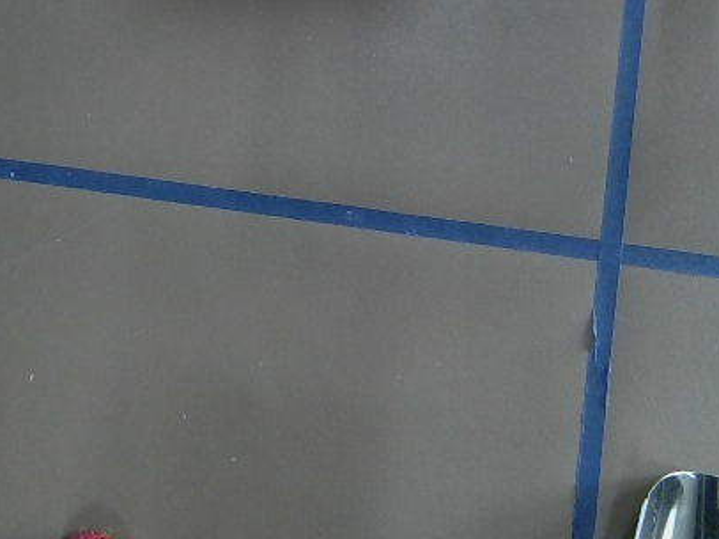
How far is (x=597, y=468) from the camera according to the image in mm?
369

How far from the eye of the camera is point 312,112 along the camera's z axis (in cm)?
39.1

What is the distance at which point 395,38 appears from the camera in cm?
39.4

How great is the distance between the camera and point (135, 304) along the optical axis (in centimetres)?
38.4

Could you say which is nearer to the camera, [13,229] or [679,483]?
[679,483]

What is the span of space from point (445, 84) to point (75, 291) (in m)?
0.201

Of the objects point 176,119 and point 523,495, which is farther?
point 176,119

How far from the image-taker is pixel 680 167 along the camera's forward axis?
0.383 meters

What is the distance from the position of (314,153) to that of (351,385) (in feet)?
0.362

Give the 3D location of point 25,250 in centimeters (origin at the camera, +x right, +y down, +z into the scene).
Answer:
(-15.8, -0.9, 38.8)

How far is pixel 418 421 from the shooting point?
37.4cm

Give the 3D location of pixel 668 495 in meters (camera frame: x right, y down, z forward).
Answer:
(0.133, 0.097, 0.359)

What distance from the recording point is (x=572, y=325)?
14.82 inches

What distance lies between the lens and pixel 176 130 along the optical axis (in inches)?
15.46

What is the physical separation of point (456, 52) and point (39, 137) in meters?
0.206

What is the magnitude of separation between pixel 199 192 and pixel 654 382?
227mm

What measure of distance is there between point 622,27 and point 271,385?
240 millimetres

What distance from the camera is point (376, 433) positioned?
37.4 centimetres

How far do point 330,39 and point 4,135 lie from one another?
16.5cm

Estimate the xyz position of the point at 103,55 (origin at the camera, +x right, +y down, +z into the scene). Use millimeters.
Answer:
(-126, -105, 398)
